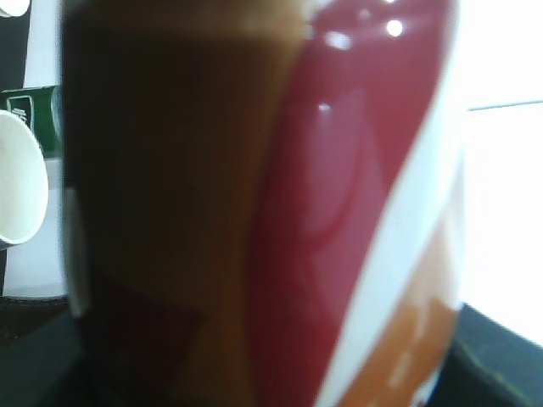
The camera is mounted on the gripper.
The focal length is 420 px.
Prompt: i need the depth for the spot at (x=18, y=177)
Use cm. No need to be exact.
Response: Approx. 32 centimeters.

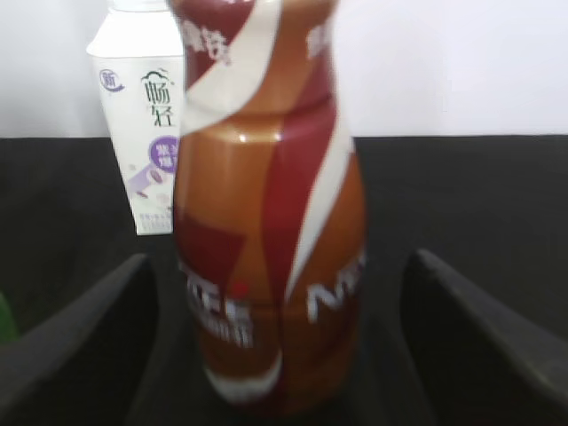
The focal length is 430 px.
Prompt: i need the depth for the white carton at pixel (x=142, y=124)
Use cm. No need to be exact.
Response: Approx. 19 centimeters.

